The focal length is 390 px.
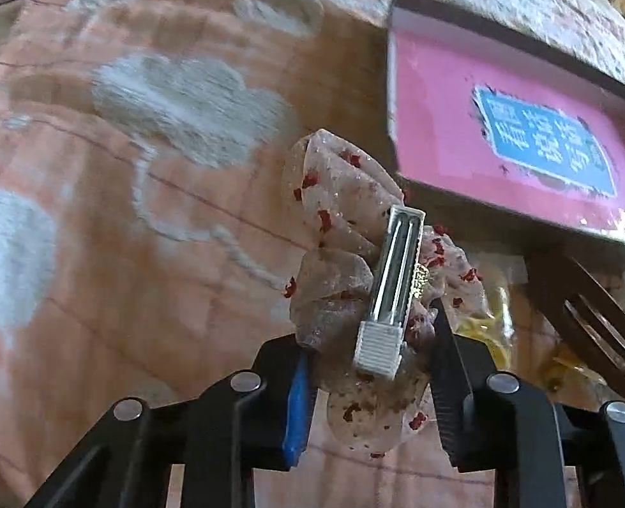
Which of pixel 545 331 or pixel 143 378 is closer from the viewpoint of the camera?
pixel 143 378

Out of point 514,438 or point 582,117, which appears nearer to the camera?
point 514,438

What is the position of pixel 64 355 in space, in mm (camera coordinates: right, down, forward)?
(-110, 46, 144)

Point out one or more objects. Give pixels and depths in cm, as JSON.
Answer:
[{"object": "scrunchie", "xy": [353, 254], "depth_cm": 10.1}]

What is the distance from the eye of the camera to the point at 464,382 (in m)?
0.077

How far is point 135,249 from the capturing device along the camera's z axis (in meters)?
0.165

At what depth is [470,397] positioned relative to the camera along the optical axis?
0.073 metres

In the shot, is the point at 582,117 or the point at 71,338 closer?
the point at 71,338

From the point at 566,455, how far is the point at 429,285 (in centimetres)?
6.6

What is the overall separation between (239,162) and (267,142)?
2.1 cm

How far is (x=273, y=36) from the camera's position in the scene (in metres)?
0.254

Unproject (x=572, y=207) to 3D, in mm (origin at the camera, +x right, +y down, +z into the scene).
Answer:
(173, -28, 220)

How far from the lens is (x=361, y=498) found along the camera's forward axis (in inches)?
5.41

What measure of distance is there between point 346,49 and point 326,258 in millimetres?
219

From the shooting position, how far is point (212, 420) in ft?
0.229

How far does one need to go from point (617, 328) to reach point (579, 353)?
0.023m

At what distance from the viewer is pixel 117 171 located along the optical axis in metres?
0.181

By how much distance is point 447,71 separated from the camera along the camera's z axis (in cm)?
27.3
